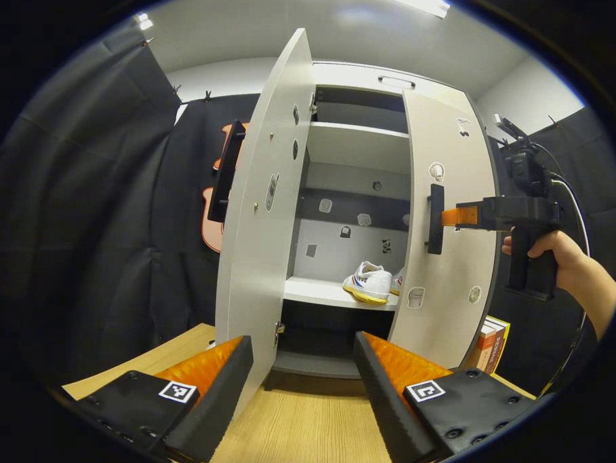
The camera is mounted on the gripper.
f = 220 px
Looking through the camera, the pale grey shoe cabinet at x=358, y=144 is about 21.9 in away.
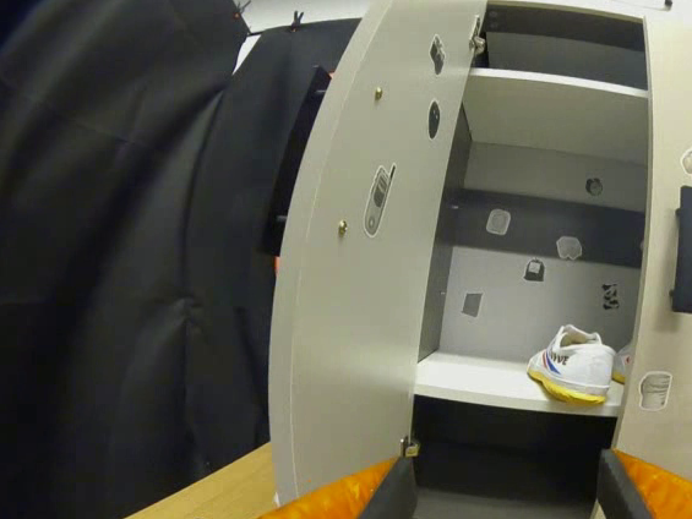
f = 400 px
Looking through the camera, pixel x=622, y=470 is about 3.6 in away.
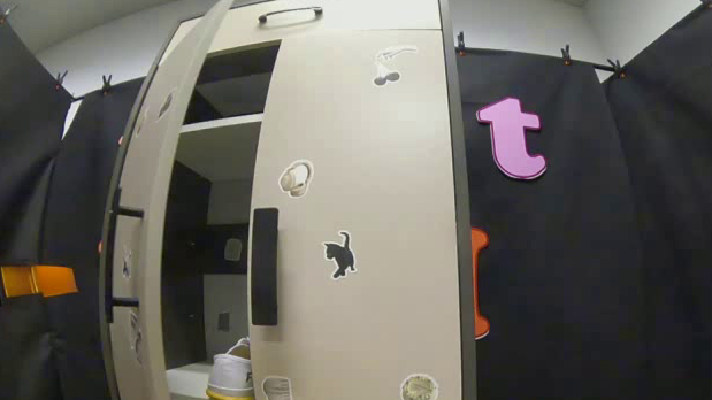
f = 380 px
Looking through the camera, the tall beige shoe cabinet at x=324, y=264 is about 16.6 in away.
